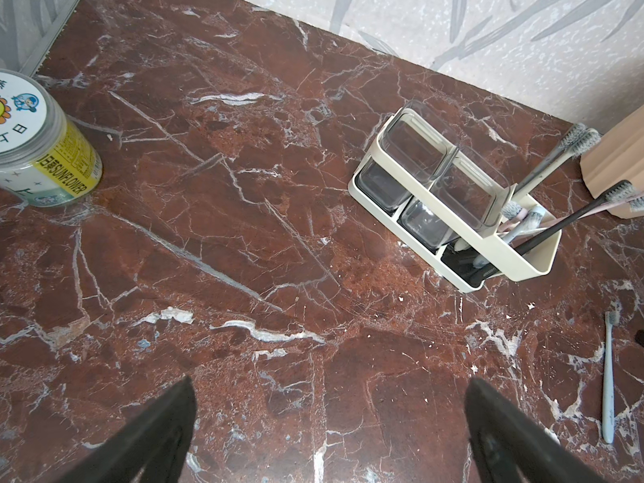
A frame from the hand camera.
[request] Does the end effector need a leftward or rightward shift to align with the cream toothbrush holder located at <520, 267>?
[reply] right
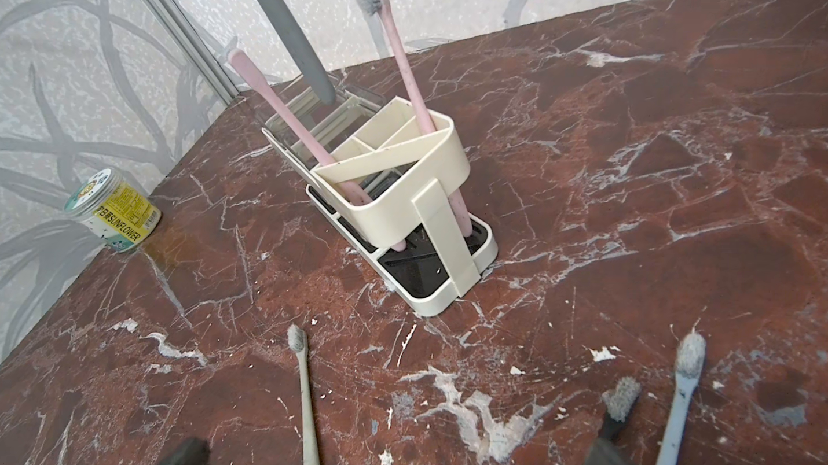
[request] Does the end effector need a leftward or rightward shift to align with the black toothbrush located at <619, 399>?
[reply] right
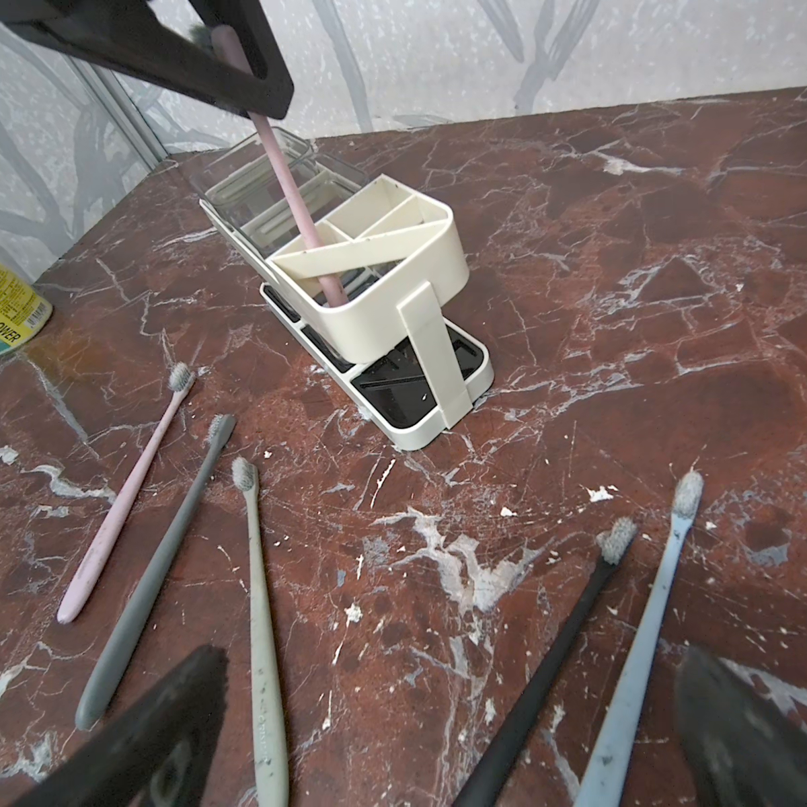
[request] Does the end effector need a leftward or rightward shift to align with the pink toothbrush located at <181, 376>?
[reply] left
